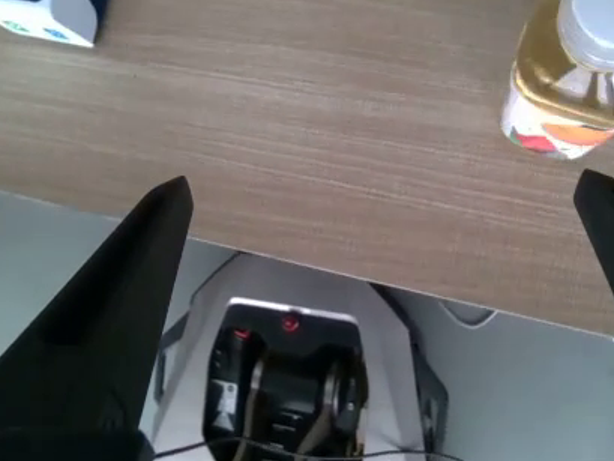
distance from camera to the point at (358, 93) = 14.5 inches
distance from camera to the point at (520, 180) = 13.1 inches
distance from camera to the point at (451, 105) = 13.6 inches
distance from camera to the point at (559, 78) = 7.6 inches
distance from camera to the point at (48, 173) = 18.0 inches
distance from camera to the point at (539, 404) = 39.7 inches
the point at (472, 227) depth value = 13.5 inches
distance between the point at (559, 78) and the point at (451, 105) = 6.1 inches
